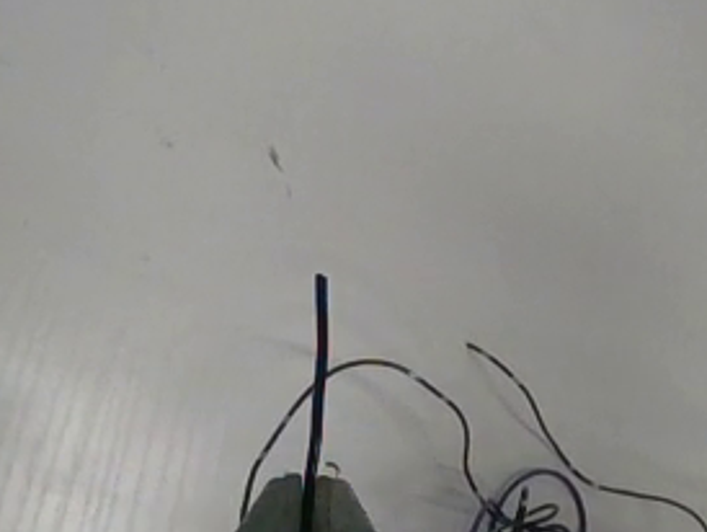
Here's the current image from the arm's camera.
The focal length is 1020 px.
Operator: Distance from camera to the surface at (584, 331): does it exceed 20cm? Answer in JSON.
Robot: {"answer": true}
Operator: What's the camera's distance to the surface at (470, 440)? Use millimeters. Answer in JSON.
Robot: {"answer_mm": 335}
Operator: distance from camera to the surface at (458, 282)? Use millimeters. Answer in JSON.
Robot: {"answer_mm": 339}
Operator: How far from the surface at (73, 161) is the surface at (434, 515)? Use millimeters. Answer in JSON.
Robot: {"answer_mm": 159}
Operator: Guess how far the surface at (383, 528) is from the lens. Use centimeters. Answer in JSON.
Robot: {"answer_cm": 32}
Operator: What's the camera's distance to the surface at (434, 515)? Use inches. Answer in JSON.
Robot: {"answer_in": 13}
